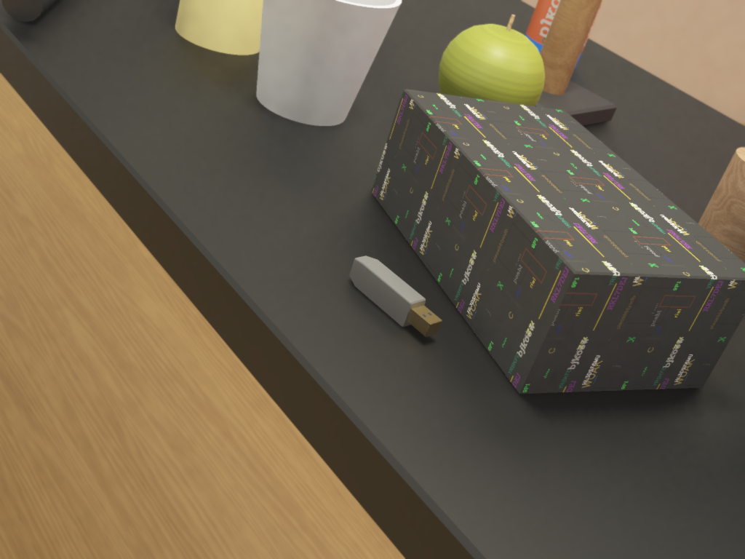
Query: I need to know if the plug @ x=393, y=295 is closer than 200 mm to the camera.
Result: No.
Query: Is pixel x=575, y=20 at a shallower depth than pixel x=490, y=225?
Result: No.
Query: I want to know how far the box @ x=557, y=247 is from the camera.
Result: In camera coordinates, the box @ x=557, y=247 has a depth of 382 mm.
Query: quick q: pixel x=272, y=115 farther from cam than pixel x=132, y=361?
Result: No.
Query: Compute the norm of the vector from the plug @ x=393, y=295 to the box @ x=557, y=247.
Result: The direct distance between the plug @ x=393, y=295 and the box @ x=557, y=247 works out to 76 mm.
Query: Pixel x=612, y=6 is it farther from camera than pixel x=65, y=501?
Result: Yes.
